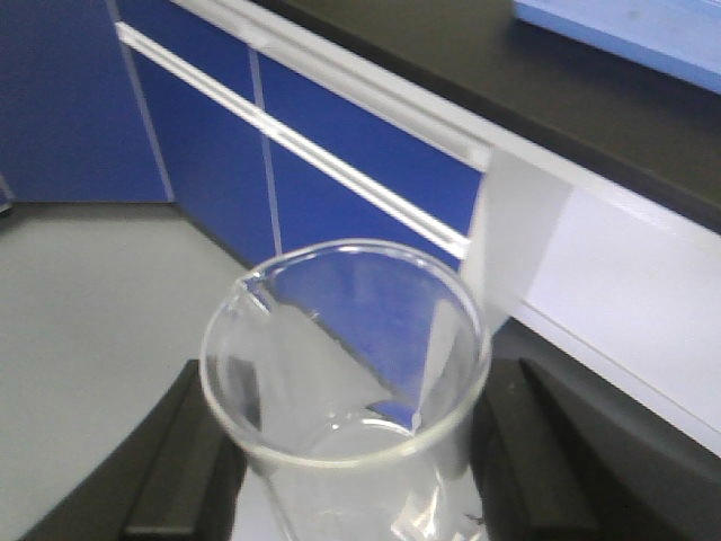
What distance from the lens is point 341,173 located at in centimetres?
81.3

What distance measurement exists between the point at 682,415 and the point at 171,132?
1.17 metres

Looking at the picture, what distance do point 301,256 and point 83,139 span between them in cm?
128.7

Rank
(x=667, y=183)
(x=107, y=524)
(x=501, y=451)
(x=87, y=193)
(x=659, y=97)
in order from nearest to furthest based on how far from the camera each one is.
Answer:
(x=107, y=524), (x=501, y=451), (x=667, y=183), (x=659, y=97), (x=87, y=193)

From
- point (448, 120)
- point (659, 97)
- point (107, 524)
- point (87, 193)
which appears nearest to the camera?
point (107, 524)

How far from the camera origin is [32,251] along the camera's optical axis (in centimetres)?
139.3

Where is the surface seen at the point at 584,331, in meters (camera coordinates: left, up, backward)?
(-0.461, -0.161, -1.166)

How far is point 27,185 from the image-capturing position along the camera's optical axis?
4.360 feet

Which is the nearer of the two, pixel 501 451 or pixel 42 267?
pixel 501 451

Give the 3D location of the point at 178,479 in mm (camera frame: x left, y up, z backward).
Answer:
(26, -32, -80)

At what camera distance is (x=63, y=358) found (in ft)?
3.90

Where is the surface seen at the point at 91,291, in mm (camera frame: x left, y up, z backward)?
(633, -87, -1319)

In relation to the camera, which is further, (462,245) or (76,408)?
(76,408)

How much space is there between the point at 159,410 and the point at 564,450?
6.7 centimetres

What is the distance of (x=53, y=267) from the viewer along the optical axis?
136.2 centimetres

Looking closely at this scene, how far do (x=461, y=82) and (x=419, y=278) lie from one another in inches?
18.02

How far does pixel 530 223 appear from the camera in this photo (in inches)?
34.06

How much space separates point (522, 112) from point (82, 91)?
0.98 m

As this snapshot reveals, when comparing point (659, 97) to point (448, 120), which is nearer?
point (659, 97)

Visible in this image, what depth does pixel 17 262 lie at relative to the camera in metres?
1.37

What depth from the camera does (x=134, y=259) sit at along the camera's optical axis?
4.567 feet

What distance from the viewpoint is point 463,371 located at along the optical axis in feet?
0.36

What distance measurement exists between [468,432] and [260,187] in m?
0.95
